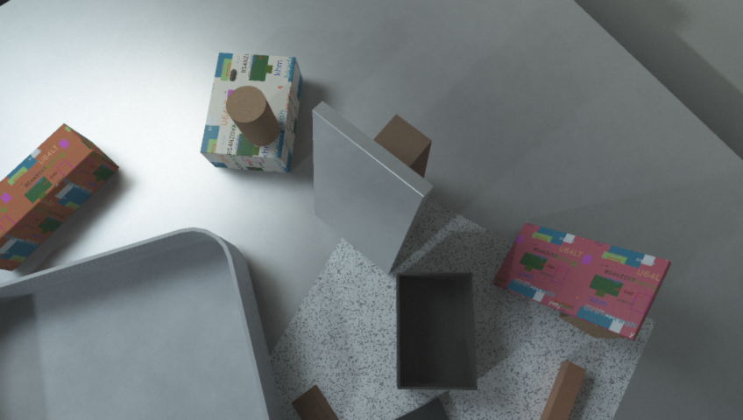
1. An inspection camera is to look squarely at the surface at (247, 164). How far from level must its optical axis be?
0 deg.
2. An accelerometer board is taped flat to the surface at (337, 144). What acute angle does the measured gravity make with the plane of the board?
12 deg.
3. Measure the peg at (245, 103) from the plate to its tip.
6.0 cm.
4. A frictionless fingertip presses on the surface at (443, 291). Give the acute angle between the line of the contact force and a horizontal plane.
90 deg.
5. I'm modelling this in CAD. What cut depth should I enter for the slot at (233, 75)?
0.8 cm.
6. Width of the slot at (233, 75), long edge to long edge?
0.7 cm.
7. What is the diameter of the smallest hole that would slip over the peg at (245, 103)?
3.9 cm.
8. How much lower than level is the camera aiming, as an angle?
75 deg.
